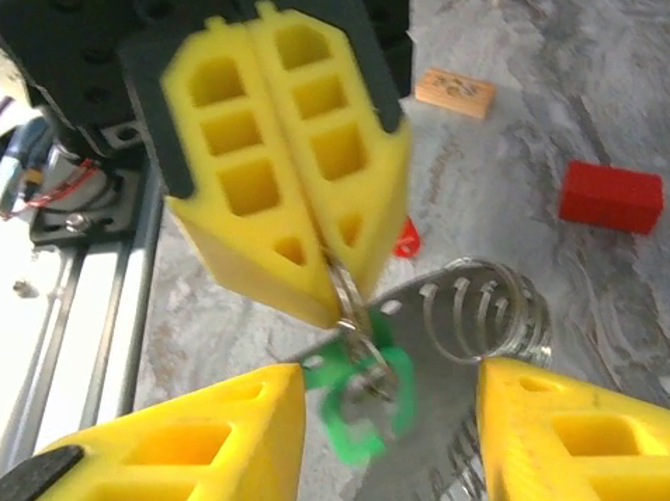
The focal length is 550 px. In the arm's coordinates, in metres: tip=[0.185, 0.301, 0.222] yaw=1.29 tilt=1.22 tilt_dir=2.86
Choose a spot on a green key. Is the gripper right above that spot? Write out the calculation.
Green key: pixel (356, 402)
Where the gripper would land: (391, 439)
Gap right in the image ≈ -0.008 m
Gap up in the image ≈ 0.005 m
Image right, in the arm's axes = (cos(yaw), sin(yaw)) = (cos(1.29), sin(1.29)) = (0.277, 0.961)
Image up, in the arm's axes = (-sin(yaw), cos(yaw)) = (-0.961, 0.277)
Move = gap right * image right + gap up * image up = -0.008 * (0.277, 0.961) + 0.005 * (-0.961, 0.277) = (-0.007, -0.006) m
Goal = tip + move = (0.185, 0.301) + (-0.007, -0.006) = (0.178, 0.295) m
Distance to move = sqrt((-0.007)^2 + (-0.006)^2) = 0.009 m
Lined up (within 0.02 m)? 0.009 < 0.02, so yes
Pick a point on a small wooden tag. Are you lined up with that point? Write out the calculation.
Small wooden tag: pixel (454, 93)
Where the gripper would land: (391, 439)
Gap right in the image ≈ 0.057 m
Gap up in the image ≈ 0.323 m
Image right, in the arm's axes = (cos(yaw), sin(yaw)) = (cos(1.29), sin(1.29)) = (0.277, 0.961)
Image up, in the arm's axes = (-sin(yaw), cos(yaw)) = (-0.961, 0.277)
Move = gap right * image right + gap up * image up = 0.057 * (0.277, 0.961) + 0.323 * (-0.961, 0.277) = (-0.295, 0.144) m
Goal = tip + move = (0.185, 0.301) + (-0.295, 0.144) = (-0.110, 0.445) m
Distance to move = sqrt((-0.295)^2 + 0.144^2) = 0.328 m
Lined up (within 0.02 m)? 0.328 >= 0.02, so no
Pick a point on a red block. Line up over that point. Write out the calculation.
Red block: pixel (611, 194)
Where the gripper would land: (391, 439)
Gap right in the image ≈ 0.144 m
Gap up in the image ≈ 0.198 m
Image right, in the arm's axes = (cos(yaw), sin(yaw)) = (cos(1.29), sin(1.29)) = (0.277, 0.961)
Image up, in the arm's axes = (-sin(yaw), cos(yaw)) = (-0.961, 0.277)
Move = gap right * image right + gap up * image up = 0.144 * (0.277, 0.961) + 0.198 * (-0.961, 0.277) = (-0.150, 0.193) m
Goal = tip + move = (0.185, 0.301) + (-0.150, 0.193) = (0.035, 0.494) m
Distance to move = sqrt((-0.150)^2 + 0.193^2) = 0.244 m
Lined up already (within 0.02 m)? 0.244 >= 0.02, so no
